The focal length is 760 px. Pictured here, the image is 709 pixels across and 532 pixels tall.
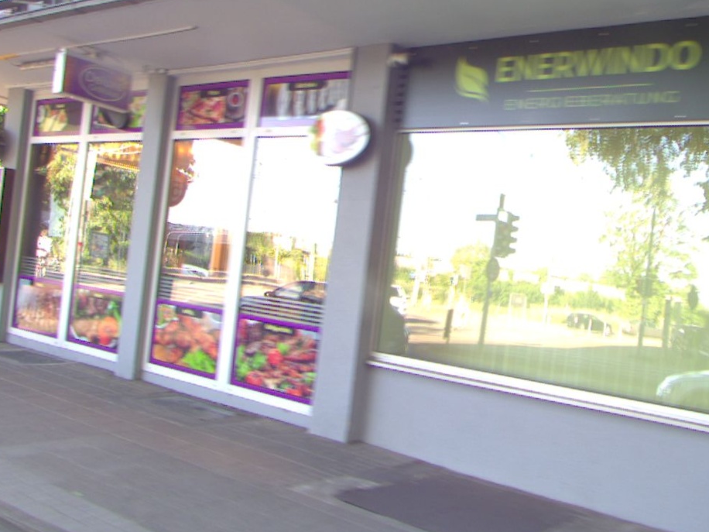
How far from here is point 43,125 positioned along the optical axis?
10239 millimetres

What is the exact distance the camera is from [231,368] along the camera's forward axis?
7429 mm

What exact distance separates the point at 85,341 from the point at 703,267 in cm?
692

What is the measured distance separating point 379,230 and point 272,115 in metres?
1.77

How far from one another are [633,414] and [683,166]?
1789 millimetres

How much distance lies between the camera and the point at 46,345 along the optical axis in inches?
384

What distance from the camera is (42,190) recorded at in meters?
10.6

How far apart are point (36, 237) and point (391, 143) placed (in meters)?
6.16

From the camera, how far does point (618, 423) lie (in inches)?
190

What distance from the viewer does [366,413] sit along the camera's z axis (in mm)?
6277

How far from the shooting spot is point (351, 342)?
6272 millimetres

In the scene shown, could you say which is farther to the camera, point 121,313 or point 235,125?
point 121,313

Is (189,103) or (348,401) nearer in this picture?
(348,401)

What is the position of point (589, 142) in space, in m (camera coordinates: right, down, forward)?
(1.83, -0.92, 5.81)

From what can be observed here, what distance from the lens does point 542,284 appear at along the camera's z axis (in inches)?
235

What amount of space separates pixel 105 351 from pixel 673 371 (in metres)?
6.26

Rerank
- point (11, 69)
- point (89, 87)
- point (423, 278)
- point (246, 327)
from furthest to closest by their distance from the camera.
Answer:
point (11, 69) → point (89, 87) → point (246, 327) → point (423, 278)

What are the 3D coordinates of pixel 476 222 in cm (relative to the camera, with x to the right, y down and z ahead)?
(103, -35, 640)

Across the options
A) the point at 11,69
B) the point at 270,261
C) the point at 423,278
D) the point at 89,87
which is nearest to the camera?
the point at 423,278

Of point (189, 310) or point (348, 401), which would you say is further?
point (189, 310)

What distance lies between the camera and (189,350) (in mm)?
7864

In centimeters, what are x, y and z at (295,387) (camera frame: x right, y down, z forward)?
(-51, 103, 681)

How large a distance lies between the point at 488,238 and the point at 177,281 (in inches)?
141
